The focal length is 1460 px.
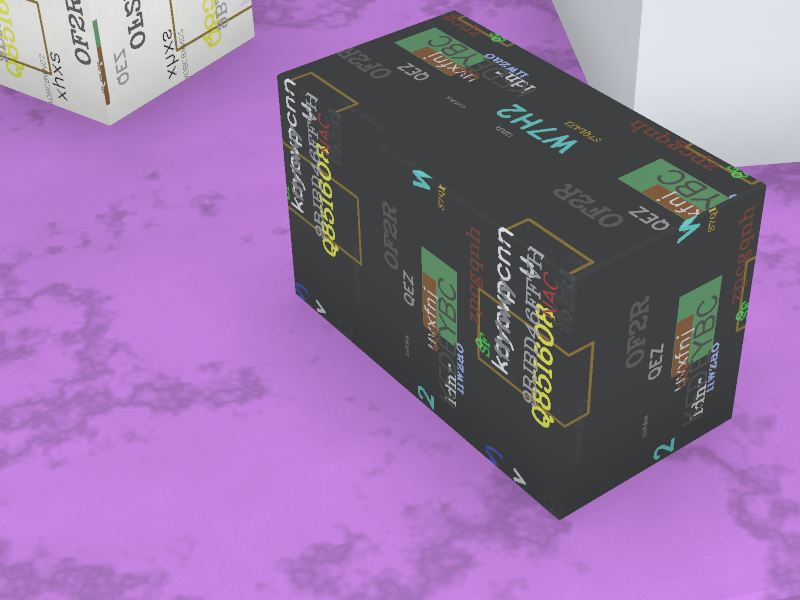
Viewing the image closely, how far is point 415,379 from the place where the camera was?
1.357 feet

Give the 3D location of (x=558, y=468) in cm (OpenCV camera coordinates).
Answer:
(4.0, 4.3, 36.8)

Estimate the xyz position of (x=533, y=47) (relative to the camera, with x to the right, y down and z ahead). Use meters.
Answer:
(0.054, -0.102, 0.587)

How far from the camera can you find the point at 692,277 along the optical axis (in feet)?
1.181

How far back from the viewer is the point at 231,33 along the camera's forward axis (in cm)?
58.6

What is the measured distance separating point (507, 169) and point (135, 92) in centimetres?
22.7

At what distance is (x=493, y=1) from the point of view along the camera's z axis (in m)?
0.621

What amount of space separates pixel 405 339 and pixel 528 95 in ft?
0.248

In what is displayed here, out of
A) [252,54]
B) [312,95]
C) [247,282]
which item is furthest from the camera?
[252,54]

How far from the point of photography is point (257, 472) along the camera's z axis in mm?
396

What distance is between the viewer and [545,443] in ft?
1.208

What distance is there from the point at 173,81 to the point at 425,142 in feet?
0.702

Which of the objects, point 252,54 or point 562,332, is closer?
point 562,332

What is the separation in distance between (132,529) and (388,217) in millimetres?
106

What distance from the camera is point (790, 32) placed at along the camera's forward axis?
1.581ft

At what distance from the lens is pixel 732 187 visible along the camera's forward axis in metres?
0.358

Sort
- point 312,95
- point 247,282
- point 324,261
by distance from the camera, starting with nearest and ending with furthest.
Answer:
point 312,95
point 324,261
point 247,282

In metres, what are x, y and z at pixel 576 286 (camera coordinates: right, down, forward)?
(0.040, -0.003, 0.333)

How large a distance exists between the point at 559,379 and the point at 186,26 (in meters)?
0.272

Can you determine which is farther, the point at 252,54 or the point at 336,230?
the point at 252,54

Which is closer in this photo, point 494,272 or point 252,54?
point 494,272

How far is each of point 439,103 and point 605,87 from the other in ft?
0.506

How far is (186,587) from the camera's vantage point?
36.4cm
